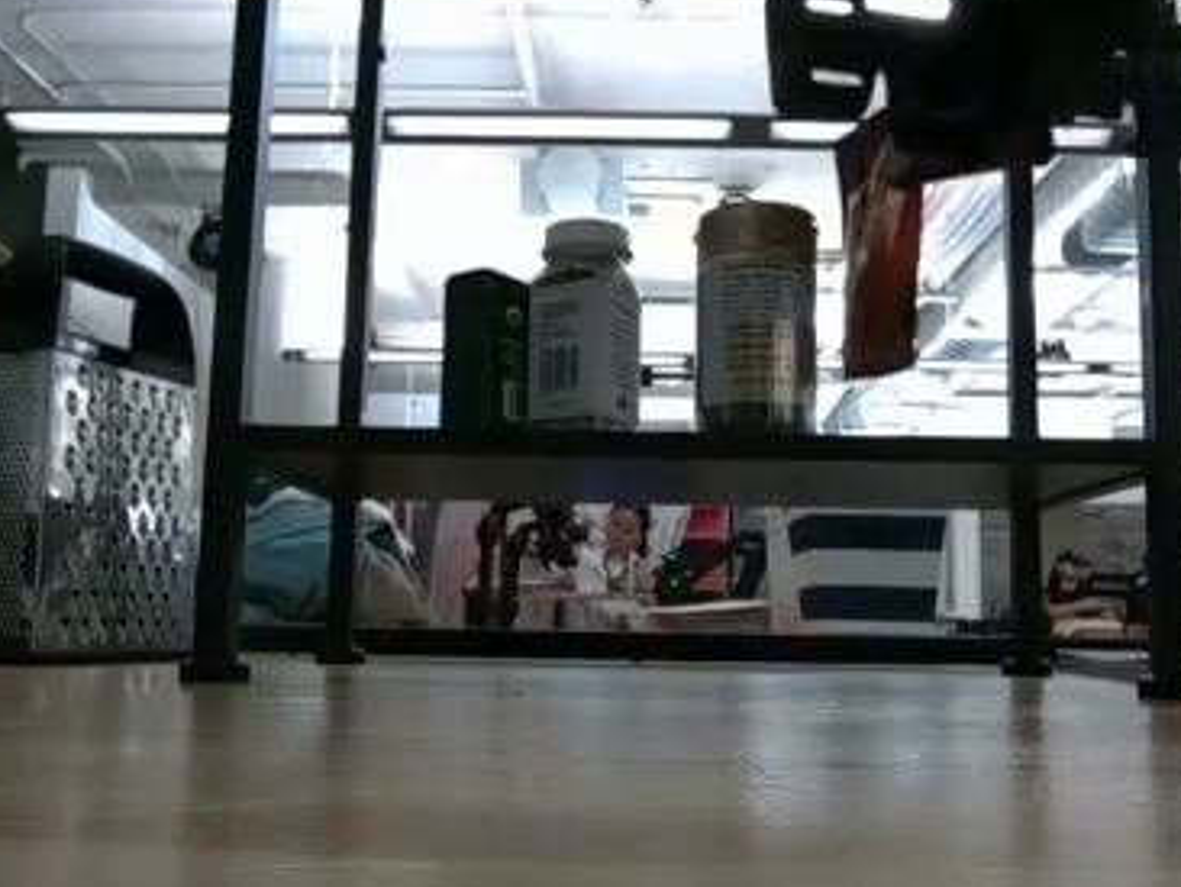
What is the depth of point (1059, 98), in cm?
38.7
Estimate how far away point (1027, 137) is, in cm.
42.5
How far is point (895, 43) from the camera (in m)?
0.39
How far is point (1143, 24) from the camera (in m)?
0.35
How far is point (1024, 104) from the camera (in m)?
0.39
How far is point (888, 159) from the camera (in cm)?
47.5
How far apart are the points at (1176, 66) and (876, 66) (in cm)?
13.1
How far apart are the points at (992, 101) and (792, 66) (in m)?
0.08
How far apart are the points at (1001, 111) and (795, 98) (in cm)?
8.0
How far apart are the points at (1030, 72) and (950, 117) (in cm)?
4.0
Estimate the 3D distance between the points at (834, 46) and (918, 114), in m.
0.05
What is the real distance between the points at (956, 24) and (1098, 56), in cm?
5.1
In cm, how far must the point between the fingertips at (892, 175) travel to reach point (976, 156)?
6.1
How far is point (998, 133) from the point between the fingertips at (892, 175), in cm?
7.1
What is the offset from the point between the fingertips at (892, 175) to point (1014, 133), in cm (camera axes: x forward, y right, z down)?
-6.4, 3.4, 0.3
